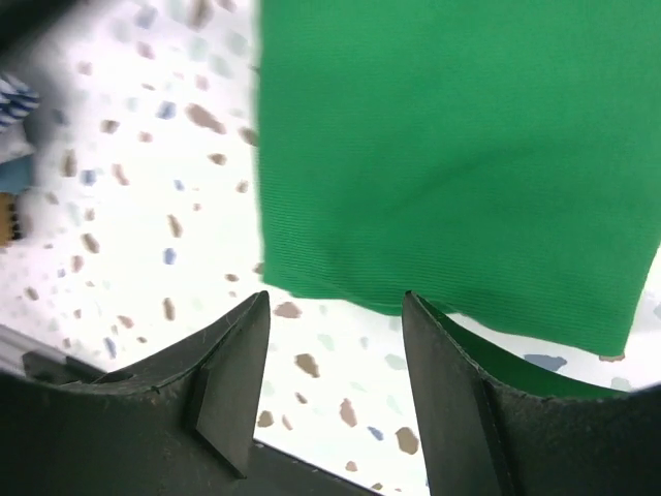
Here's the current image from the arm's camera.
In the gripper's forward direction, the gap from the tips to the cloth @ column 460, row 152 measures 6 cm.
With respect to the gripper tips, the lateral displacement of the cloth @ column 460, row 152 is 5 cm right.
